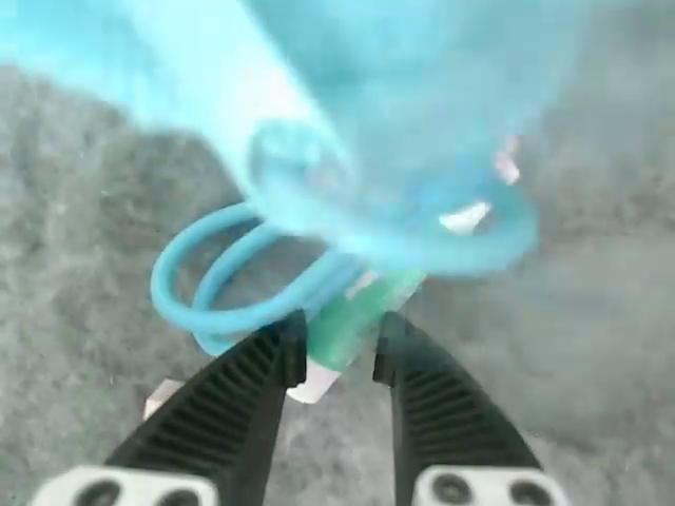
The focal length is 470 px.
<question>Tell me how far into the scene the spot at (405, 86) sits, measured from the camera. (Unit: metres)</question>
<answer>0.126 m</answer>
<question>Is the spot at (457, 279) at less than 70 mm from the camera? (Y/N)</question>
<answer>N</answer>
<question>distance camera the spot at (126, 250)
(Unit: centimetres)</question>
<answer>13.7 cm</answer>
